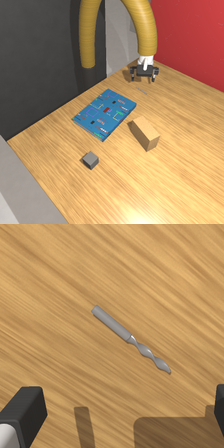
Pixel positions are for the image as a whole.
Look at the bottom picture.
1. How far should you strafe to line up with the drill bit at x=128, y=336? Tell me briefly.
Best guess: 0.3 centimetres left.
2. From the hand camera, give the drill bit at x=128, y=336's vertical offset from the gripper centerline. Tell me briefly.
1.4 centimetres up in the wrist view.
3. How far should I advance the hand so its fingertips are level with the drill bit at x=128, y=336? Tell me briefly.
5.0 centimetres in the pointing direction.
